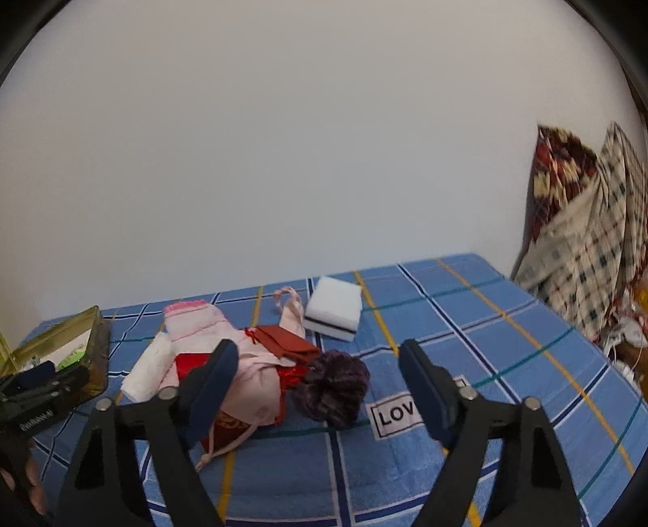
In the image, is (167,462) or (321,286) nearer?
(167,462)

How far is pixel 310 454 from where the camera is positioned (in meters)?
0.14

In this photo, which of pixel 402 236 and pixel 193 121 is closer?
pixel 193 121

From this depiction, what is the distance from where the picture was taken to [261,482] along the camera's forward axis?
0.12 m

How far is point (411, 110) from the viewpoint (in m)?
0.31

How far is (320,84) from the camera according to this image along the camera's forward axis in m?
0.28

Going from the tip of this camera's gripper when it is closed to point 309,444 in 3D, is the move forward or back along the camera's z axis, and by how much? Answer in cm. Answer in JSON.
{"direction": "forward", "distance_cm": 2.2}

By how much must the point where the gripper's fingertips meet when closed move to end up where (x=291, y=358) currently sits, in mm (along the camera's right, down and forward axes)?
(-22, 28, 61)

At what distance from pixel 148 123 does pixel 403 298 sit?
1.563 feet

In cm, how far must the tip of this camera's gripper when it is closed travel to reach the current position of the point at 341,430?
8.6

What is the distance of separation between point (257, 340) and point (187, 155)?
0.963 feet

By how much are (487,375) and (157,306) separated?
49.1cm

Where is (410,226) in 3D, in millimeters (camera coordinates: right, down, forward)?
(157, -84, 397)

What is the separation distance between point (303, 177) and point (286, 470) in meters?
0.35

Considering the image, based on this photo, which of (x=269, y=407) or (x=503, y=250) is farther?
(x=503, y=250)

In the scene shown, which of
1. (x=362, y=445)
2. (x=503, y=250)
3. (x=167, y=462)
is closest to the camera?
(x=167, y=462)

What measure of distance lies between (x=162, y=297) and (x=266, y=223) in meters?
0.24

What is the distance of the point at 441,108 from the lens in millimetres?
312

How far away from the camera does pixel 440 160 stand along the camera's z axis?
0.35m

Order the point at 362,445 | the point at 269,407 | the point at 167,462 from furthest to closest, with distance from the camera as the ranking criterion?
the point at 269,407, the point at 362,445, the point at 167,462

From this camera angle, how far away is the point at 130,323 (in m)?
0.34

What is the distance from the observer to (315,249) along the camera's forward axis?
39.4 cm

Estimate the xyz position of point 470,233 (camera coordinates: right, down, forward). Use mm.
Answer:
(298, -83, 416)

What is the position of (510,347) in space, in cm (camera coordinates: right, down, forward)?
(20.2, 7.4, 19.4)

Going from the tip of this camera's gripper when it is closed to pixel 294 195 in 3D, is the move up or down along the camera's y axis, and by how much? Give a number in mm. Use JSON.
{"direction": "up", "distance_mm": 156}

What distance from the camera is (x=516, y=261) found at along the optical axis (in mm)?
460

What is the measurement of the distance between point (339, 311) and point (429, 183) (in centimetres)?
27.9
